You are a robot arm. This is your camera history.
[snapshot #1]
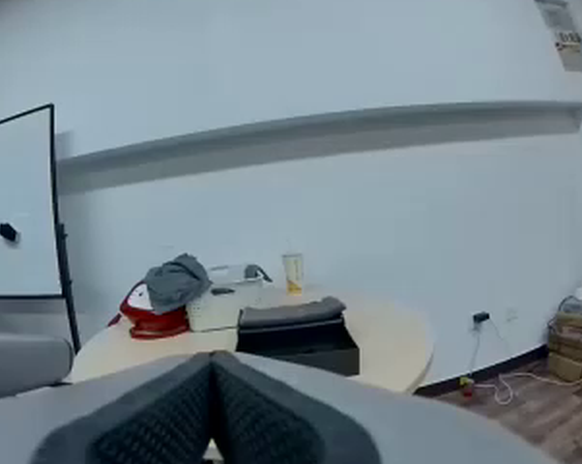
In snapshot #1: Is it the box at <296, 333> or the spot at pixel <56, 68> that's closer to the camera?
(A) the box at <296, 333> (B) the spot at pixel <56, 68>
A
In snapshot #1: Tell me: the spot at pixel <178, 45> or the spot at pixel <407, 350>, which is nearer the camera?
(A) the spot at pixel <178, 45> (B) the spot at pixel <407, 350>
B
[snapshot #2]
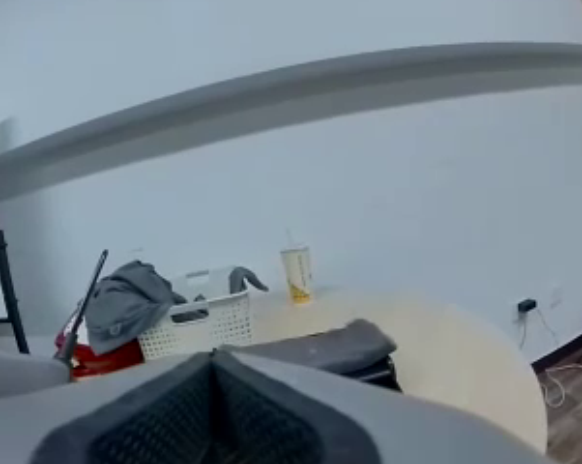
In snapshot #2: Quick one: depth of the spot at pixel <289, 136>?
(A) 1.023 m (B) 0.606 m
A
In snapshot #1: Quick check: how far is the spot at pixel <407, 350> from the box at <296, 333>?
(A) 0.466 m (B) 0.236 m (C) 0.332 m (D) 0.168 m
B
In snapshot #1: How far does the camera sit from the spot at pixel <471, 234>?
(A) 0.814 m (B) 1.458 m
B
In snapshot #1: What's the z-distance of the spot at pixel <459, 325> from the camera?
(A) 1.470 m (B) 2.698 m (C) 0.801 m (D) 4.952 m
A
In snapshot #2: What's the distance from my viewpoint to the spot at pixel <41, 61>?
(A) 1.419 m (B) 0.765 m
B
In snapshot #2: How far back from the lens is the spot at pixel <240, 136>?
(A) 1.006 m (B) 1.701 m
A
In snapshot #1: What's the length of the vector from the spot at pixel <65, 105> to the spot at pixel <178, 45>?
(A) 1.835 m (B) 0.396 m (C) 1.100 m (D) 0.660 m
D
